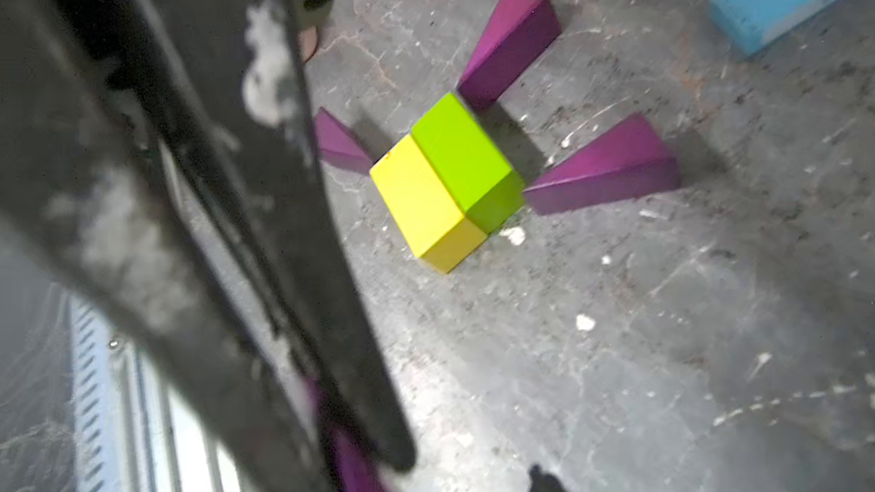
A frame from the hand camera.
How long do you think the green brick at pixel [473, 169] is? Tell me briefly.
7 cm end to end.
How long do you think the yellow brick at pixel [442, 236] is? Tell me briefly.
6 cm end to end.
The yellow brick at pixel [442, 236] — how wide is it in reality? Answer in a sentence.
I'd estimate 3 cm.
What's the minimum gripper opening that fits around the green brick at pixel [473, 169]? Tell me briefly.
About 3 cm.
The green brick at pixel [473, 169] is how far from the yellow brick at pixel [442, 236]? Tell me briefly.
About 3 cm.
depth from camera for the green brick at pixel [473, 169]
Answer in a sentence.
Its depth is about 24 cm.
